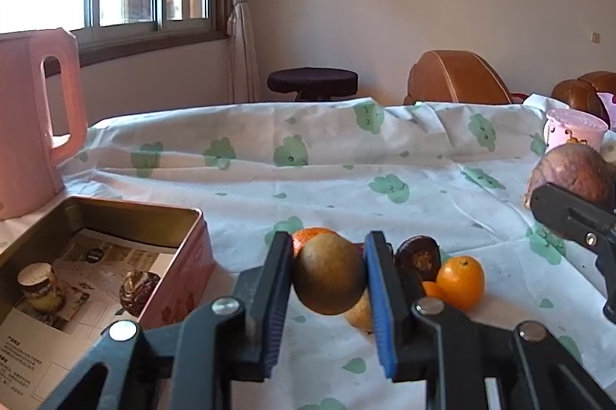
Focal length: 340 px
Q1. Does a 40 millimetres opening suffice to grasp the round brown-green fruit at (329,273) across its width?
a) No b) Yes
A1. b)

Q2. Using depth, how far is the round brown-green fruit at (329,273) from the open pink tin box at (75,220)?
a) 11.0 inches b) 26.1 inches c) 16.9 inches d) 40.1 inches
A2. a)

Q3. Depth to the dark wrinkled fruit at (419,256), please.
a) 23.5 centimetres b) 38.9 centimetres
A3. a)

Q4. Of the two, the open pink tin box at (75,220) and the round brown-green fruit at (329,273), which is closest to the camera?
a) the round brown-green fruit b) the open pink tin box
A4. a)

